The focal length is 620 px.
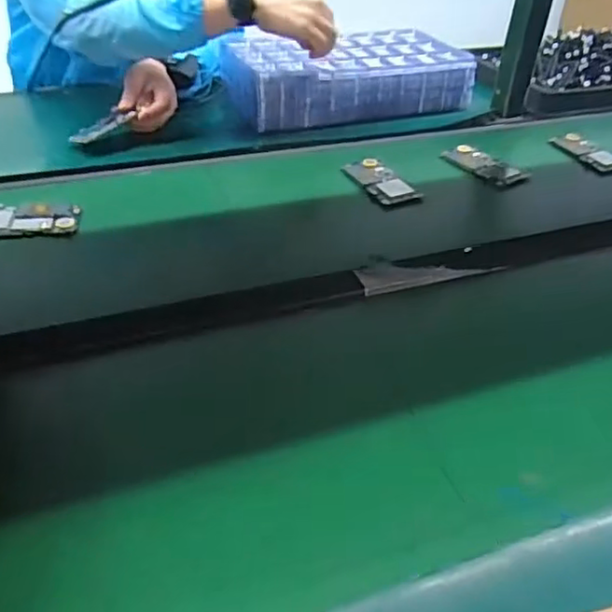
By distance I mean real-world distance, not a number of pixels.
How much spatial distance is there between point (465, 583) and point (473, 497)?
7.6 cm

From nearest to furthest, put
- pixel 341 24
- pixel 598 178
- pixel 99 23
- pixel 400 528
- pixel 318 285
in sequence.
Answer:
1. pixel 400 528
2. pixel 318 285
3. pixel 99 23
4. pixel 598 178
5. pixel 341 24

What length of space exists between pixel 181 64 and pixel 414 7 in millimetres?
638

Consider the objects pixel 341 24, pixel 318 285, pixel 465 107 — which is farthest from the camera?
pixel 341 24

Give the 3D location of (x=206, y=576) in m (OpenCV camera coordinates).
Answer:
(-0.067, 0.182, 0.419)

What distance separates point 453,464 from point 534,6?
0.743m

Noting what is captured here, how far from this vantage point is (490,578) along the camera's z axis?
1.280 feet

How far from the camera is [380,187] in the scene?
82.4 cm

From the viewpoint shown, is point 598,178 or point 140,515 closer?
point 140,515

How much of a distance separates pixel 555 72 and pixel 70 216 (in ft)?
2.835

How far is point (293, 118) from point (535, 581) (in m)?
0.737

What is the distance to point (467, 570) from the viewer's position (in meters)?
0.394

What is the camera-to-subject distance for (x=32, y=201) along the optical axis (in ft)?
2.416

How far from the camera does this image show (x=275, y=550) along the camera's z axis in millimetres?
437

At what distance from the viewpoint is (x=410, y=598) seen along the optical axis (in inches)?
15.22

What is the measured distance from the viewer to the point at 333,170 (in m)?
0.908

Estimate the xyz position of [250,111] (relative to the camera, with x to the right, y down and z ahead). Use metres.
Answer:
(-0.084, -0.295, 0.942)

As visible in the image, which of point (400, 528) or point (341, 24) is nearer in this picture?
point (400, 528)

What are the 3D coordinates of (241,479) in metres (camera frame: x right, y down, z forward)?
(-0.050, 0.133, 0.476)

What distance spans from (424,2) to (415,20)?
0.041 meters

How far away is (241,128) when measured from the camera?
37.23 inches

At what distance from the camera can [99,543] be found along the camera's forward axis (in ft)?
1.387

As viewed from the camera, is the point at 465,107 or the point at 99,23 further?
the point at 465,107
